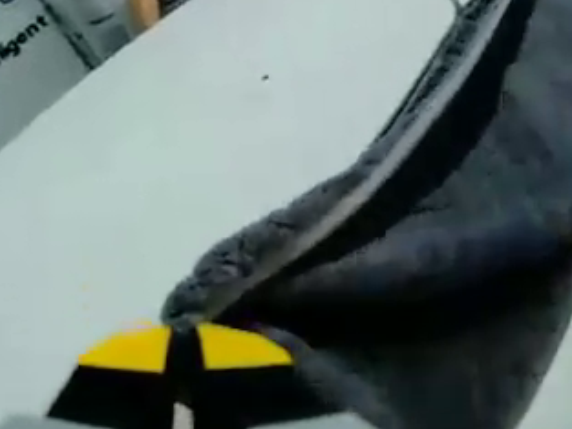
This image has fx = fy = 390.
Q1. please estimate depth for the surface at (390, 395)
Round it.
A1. Roughly 6 inches from the viewpoint.

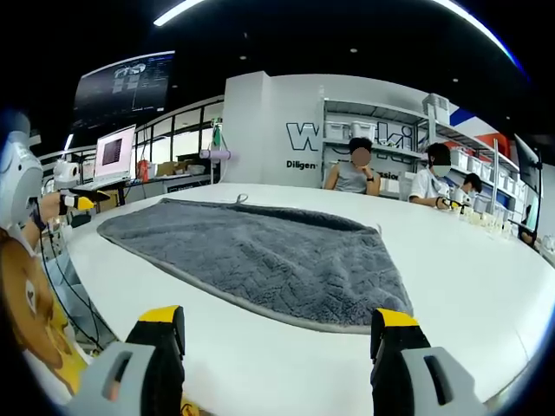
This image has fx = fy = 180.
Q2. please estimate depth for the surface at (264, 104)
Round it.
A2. Roughly 112 inches from the viewpoint.

